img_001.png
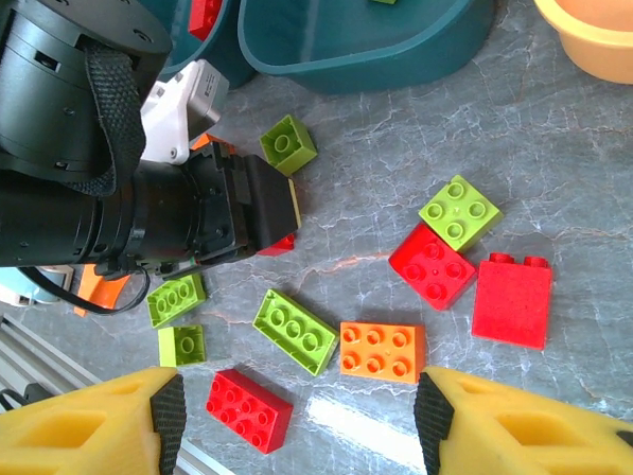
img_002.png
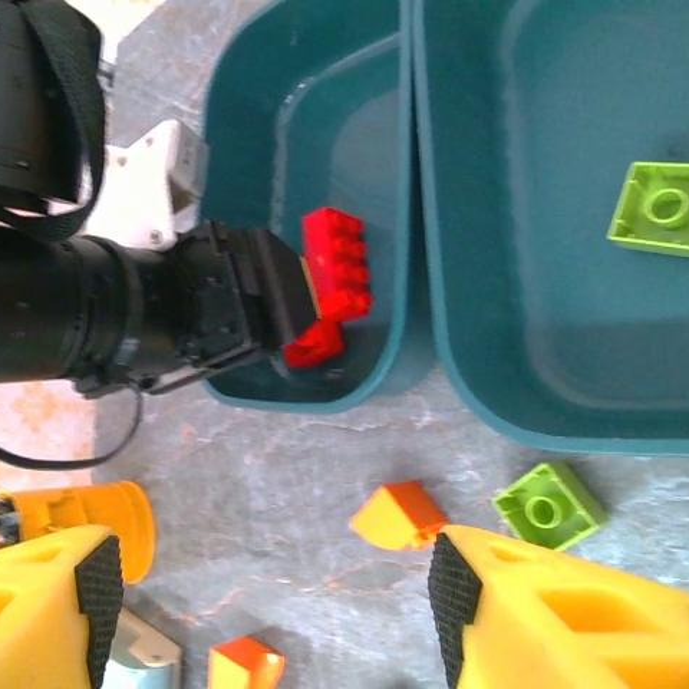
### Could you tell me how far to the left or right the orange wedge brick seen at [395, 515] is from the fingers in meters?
right 0.06 meters

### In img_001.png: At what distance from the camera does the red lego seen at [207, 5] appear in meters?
approximately 0.36 meters

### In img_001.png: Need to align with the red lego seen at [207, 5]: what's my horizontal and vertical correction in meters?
left 0.08 meters, up 0.09 meters

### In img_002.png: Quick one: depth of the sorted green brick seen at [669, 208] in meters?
approximately 0.22 meters

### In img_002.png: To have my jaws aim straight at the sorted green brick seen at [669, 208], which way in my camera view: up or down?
up

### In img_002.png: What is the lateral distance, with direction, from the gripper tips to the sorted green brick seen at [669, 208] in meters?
right 0.16 meters

